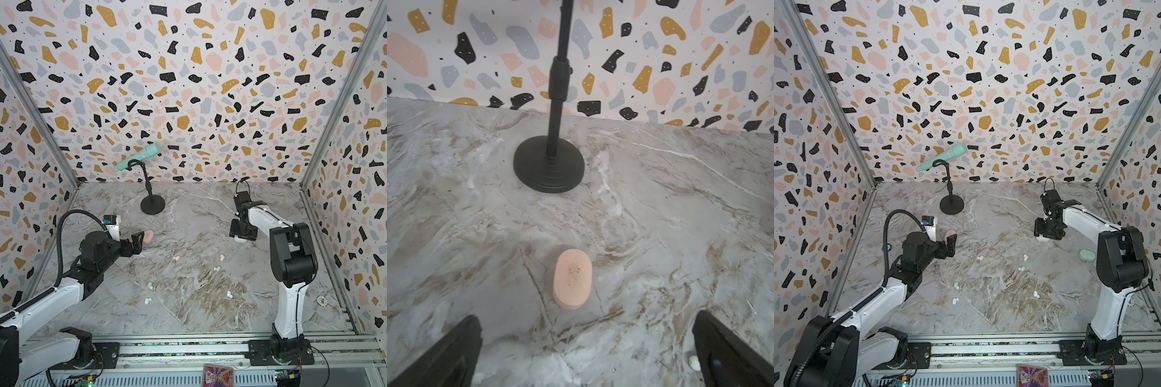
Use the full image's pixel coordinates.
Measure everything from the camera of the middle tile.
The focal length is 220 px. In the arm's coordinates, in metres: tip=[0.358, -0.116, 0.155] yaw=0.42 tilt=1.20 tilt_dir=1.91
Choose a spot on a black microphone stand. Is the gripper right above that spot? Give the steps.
Black microphone stand: pixel (550, 164)
Spot straight below the gripper: (551, 372)
Offset right in the image ≈ -0.029 m
Offset up in the image ≈ 0.244 m
Image right, in the arm's axes = (cos(yaw), sin(yaw)) = (cos(0.42), sin(0.42)) = (0.913, 0.408)
Image up, in the arm's axes = (-sin(yaw), cos(yaw)) = (-0.408, 0.913)
Move = offset right × image right + offset up × image up = -0.029 × (0.913, 0.408) + 0.244 × (-0.408, 0.913) = (-0.126, 0.211) m
Goal = tip + move = (0.358, -0.116) + (-0.126, 0.211) = (0.232, 0.095) m
Distance to move = √((-0.126)² + 0.211²) = 0.246 m
Lined up (within 0.02 m)? 0.246 ≥ 0.02, so no
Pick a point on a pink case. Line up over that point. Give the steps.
Pink case: pixel (571, 282)
Spot straight below the gripper: (551, 372)
Offset right in the image ≈ 0.012 m
Offset up in the image ≈ 0.069 m
Image right, in the arm's axes = (cos(yaw), sin(yaw)) = (cos(0.42), sin(0.42)) = (0.913, 0.408)
Image up, in the arm's axes = (-sin(yaw), cos(yaw)) = (-0.408, 0.913)
Move = offset right × image right + offset up × image up = 0.012 × (0.913, 0.408) + 0.069 × (-0.408, 0.913) = (-0.017, 0.068) m
Goal = tip + move = (0.358, -0.116) + (-0.017, 0.068) = (0.341, -0.048) m
Distance to move = √((-0.017)² + 0.068²) = 0.070 m
Lined up before moving (within 0.02 m)? 0.070 ≥ 0.02, so no
